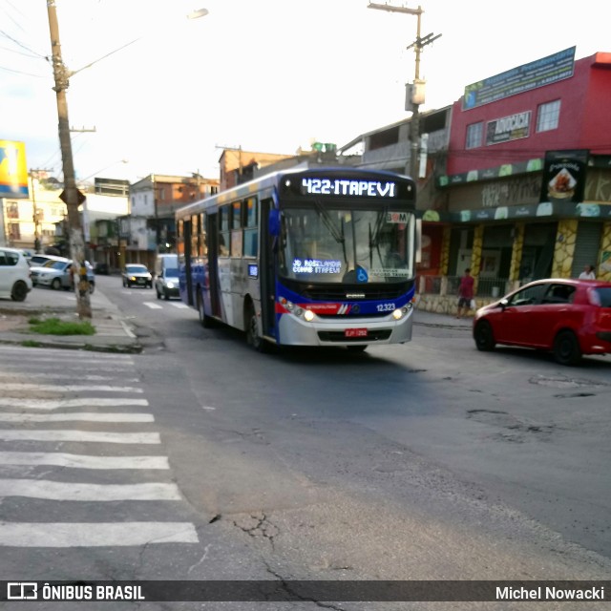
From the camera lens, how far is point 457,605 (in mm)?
2861

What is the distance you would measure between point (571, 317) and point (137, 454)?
8543mm

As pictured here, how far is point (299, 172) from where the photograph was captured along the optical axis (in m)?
9.47

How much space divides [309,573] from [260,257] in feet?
25.3

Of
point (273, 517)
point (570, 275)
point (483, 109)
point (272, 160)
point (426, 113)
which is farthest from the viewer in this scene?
point (272, 160)

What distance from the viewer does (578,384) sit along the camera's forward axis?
870 centimetres

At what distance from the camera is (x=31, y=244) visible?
76250 millimetres

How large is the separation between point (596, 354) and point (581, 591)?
28.2 feet

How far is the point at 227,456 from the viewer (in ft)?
16.8

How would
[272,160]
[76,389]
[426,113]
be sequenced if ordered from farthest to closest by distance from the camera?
1. [272,160]
2. [426,113]
3. [76,389]

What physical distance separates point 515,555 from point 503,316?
9.19 m

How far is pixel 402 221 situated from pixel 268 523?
721cm

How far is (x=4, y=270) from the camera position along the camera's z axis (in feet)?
61.8

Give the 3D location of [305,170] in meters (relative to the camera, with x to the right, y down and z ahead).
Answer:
(0.01, -2.44, 9.45)

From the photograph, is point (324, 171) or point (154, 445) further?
point (324, 171)

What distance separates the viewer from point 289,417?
659 cm

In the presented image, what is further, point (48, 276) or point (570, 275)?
point (48, 276)

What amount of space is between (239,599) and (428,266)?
88.4 ft

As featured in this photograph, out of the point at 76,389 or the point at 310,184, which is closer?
the point at 76,389

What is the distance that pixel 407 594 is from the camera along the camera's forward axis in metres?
2.94

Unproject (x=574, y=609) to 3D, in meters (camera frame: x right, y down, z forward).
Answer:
(1.46, 1.65, 2.83)

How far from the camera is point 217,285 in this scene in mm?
13844

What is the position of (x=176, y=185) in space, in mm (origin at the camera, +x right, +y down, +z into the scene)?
(-16467, -15252, 66562)
